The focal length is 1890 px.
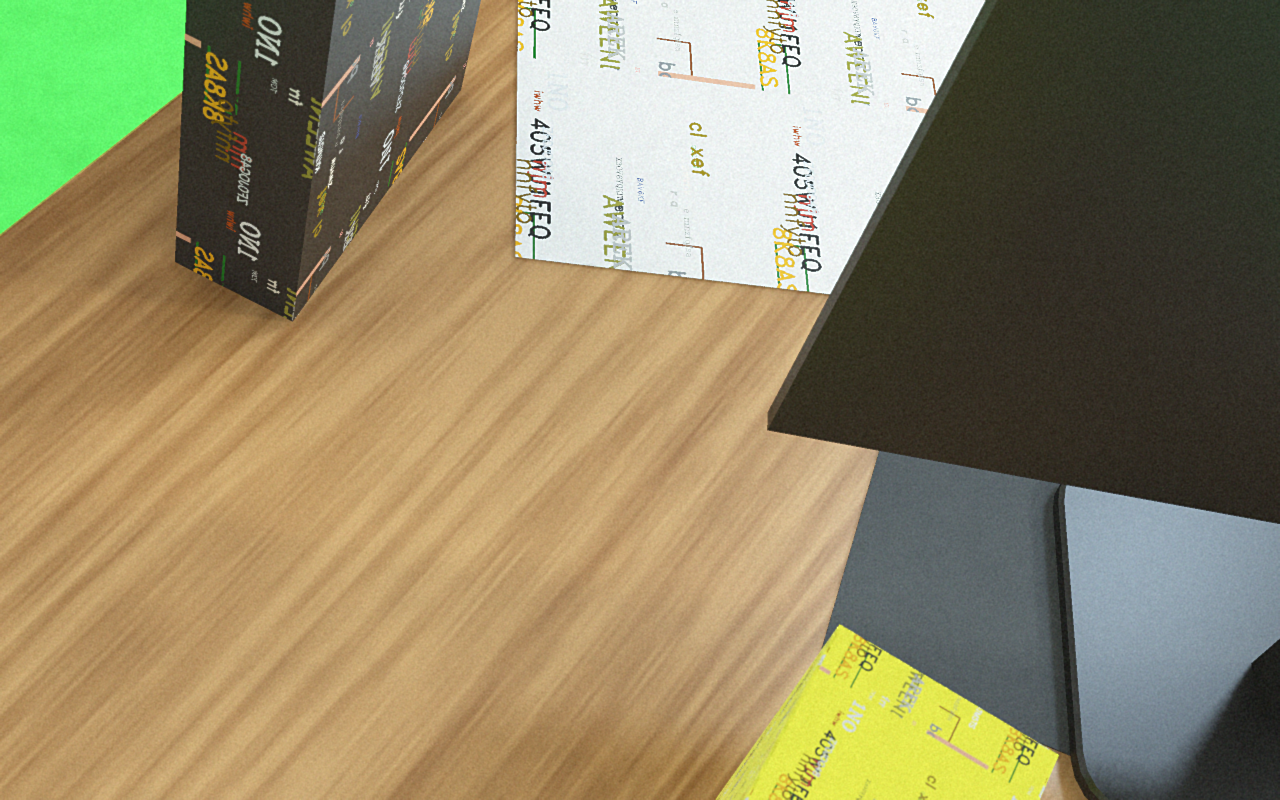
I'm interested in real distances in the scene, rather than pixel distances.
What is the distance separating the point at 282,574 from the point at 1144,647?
1.179 ft

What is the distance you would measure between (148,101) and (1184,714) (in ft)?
4.630

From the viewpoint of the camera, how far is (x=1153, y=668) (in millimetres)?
791

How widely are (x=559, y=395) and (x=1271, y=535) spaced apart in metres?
0.325

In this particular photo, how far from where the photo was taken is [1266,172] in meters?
0.554

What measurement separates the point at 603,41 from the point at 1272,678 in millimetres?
431

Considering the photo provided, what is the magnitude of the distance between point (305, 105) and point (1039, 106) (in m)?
0.283

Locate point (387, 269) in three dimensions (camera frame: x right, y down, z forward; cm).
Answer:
(-11.1, -5.7, 82.6)

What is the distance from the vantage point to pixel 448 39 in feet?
2.694

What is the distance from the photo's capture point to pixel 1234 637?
810mm

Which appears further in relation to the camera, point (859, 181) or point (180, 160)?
point (859, 181)

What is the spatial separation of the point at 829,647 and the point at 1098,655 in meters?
0.283

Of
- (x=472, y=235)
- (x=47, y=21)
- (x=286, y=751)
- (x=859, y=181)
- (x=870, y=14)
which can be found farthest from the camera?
(x=47, y=21)

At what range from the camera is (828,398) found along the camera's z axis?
0.664 m

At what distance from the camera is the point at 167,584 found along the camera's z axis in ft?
2.369

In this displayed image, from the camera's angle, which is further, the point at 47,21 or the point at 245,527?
the point at 47,21

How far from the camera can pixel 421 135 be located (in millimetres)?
860

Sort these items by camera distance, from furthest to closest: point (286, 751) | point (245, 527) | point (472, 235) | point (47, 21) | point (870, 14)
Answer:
point (47, 21) → point (870, 14) → point (472, 235) → point (245, 527) → point (286, 751)

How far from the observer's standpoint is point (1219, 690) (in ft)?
2.602

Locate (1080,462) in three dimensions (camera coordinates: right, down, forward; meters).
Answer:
(0.161, 0.023, 0.687)

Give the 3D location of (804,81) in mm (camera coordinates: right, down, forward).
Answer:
(83, -160, 947)

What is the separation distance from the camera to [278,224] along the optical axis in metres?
0.752
